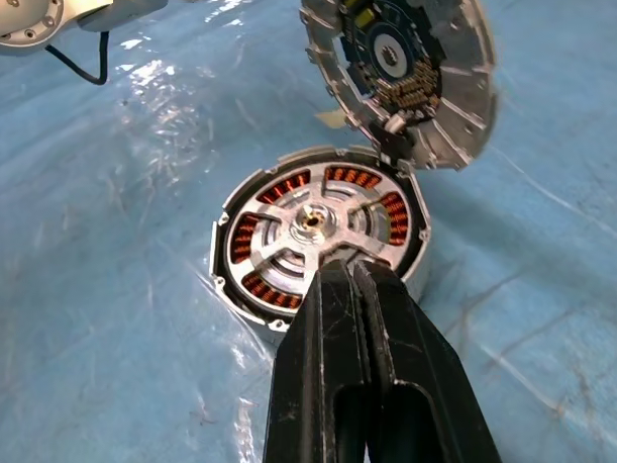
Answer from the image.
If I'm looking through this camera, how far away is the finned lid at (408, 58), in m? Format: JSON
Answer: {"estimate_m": 0.130}
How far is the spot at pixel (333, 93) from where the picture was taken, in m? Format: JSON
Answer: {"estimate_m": 0.171}
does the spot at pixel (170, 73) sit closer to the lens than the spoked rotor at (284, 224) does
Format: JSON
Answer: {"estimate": false}
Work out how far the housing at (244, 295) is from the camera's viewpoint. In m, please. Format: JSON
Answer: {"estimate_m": 0.153}
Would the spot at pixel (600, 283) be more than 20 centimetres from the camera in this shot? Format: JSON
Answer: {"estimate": false}
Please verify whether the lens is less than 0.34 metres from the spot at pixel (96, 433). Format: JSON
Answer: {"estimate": true}
